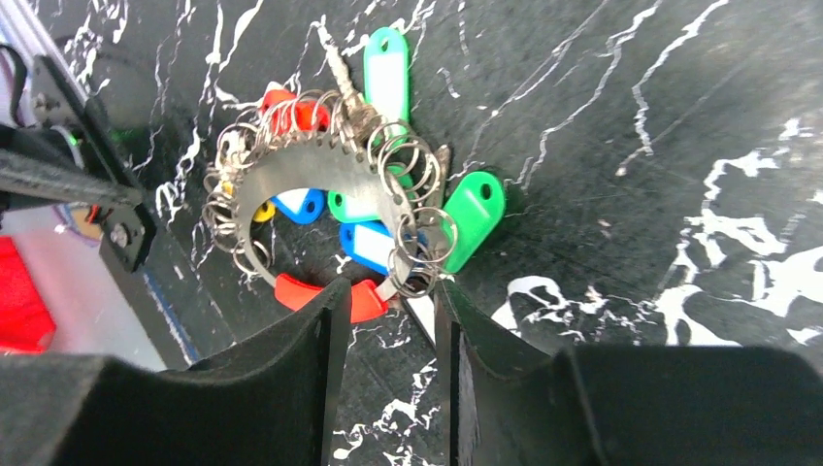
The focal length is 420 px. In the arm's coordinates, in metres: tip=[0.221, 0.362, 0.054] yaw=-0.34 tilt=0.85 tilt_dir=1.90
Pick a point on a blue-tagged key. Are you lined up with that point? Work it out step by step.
Blue-tagged key: pixel (301, 203)
Going straight down, the gripper lands at: (428, 268)
Gap right in the image ~ -0.077 m
Gap up in the image ~ 0.019 m
Image right, in the arm's axes = (cos(yaw), sin(yaw)) = (cos(-0.34), sin(-0.34)) = (0.943, -0.333)
Image up, in the arm's axes = (-sin(yaw), cos(yaw)) = (0.333, 0.943)
Move = gap right * image right + gap up * image up = -0.077 * (0.943, -0.333) + 0.019 * (0.333, 0.943) = (-0.066, 0.044) m
Target = tip + move = (0.221, 0.362) + (-0.066, 0.044) = (0.155, 0.406) m
Distance to move = sqrt((-0.066)**2 + 0.044**2) = 0.079 m
Lined up (within 0.02 m)? 0.079 >= 0.02, so no
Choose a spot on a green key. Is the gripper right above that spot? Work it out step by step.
Green key: pixel (476, 206)
Going straight down, the gripper lands at: (428, 268)
Gap right in the image ~ 0.018 m
Gap up in the image ~ 0.027 m
Image right, in the arm's axes = (cos(yaw), sin(yaw)) = (cos(-0.34), sin(-0.34)) = (0.943, -0.333)
Image up, in the arm's axes = (-sin(yaw), cos(yaw)) = (0.333, 0.943)
Move = gap right * image right + gap up * image up = 0.018 * (0.943, -0.333) + 0.027 * (0.333, 0.943) = (0.026, 0.019) m
Target = tip + move = (0.221, 0.362) + (0.026, 0.019) = (0.247, 0.381) m
Distance to move = sqrt(0.026**2 + 0.019**2) = 0.032 m
Lined up (within 0.02 m)? 0.032 >= 0.02, so no
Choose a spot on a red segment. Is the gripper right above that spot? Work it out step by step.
Red segment: pixel (295, 293)
Going straight down, the gripper lands at: (428, 268)
Gap right in the image ~ -0.087 m
Gap up in the image ~ -0.031 m
Image right, in the arm's axes = (cos(yaw), sin(yaw)) = (cos(-0.34), sin(-0.34)) = (0.943, -0.333)
Image up, in the arm's axes = (-sin(yaw), cos(yaw)) = (0.333, 0.943)
Move = gap right * image right + gap up * image up = -0.087 * (0.943, -0.333) + (-0.031) * (0.333, 0.943) = (-0.092, 0.000) m
Target = tip + move = (0.221, 0.362) + (-0.092, 0.000) = (0.129, 0.362) m
Distance to move = sqrt((-0.092)**2 + 0.000**2) = 0.092 m
Lined up (within 0.02 m)? 0.092 >= 0.02, so no
